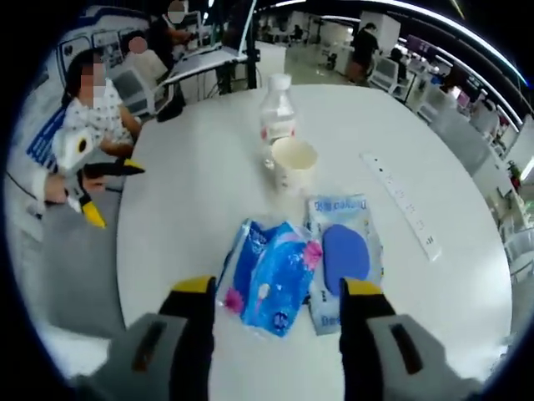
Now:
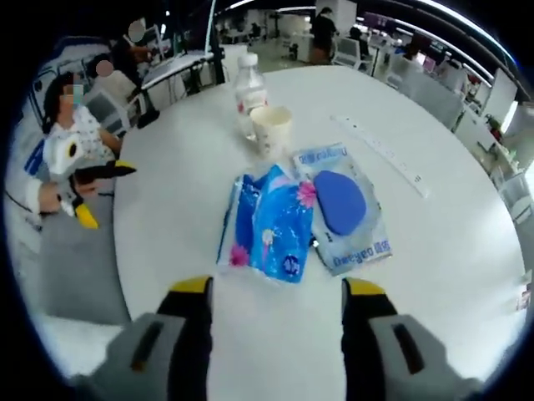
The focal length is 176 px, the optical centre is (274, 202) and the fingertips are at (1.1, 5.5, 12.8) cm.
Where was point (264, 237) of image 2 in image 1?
[260, 292]
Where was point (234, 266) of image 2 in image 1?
[227, 309]
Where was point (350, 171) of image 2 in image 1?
[363, 228]
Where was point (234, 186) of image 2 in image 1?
[241, 229]
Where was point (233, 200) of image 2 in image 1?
[237, 244]
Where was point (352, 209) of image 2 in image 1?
[355, 269]
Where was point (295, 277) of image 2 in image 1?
[282, 332]
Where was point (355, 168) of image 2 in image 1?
[369, 225]
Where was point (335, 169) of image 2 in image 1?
[349, 223]
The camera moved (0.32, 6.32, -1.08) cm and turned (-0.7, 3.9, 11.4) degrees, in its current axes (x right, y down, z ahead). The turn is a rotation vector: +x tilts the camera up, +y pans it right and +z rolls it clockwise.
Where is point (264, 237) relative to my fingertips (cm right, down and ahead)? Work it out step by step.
In image 1: (260, 292)
Lens distortion: too large to triangulate
Depth ≈ 19.5 cm
Right of the camera = (x - centre x) · depth / focal length = (264 - 274) · 19.5 / 176 = -1.1 cm
Down from the camera = (y - centre y) · depth / focal length = (237 - 202) · 19.5 / 176 = 3.9 cm
Offset = (right, down, depth) - fingertips = (-1.1, 3.9, 19.5) - (1.1, 5.5, 12.8) = (-2.2, -1.6, 6.7) cm
Is that point where the fingertips would close? no
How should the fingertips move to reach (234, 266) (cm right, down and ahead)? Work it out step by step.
In image 1: (227, 309)
Lens distortion: too large to triangulate
Depth ≈ 19.6 cm
Right of the camera ≈ -4.9 cm
Down from the camera ≈ 7.7 cm
Offset = (right, down, depth) - fingertips = (-4.9, 7.7, 19.6) - (1.1, 5.5, 12.8) = (-6.0, 2.2, 6.8) cm
Is that point where the fingertips would close? no
